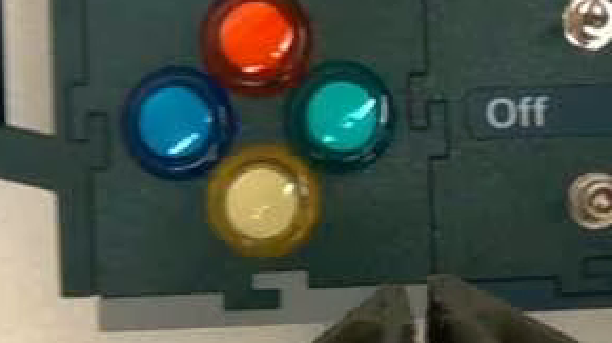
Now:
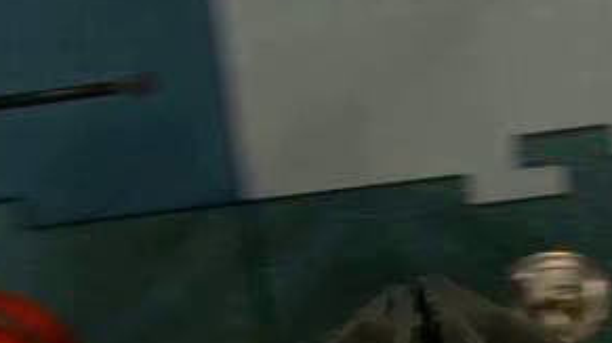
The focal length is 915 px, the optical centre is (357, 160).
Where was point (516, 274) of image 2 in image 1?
[569, 7]
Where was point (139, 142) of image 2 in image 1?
out of view
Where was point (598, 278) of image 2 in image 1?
out of view
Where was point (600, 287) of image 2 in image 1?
out of view
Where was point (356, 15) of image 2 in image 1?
out of view
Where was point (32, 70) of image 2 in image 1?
out of view
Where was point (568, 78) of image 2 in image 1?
out of view
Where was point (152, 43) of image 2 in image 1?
out of view
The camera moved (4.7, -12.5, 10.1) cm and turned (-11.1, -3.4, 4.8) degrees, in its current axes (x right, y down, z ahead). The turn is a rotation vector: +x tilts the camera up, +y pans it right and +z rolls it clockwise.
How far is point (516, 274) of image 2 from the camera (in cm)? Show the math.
In image 1: (569, 7)
Lens distortion: small
Corrected for the turn = (569, 7) rotated by (11.1, 3.4, -4.8) degrees = (618, -209)
Shift in y = -209 - 274 = -483 px
Pixels from centre = -209 - 160 = -369 px
Depth = (focal length * move down - pixels from centre * move ahead) / shift = (915 * (-12.5) - (-369) * 10.1) / (-483) = (-11437.5 - (-3726.9)) / (-483) = -7710.6 / (-483) = 16.0 cm
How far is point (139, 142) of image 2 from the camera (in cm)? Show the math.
In image 1: out of view, so can't triangulate
Estimated depth ~ 15.3 cm
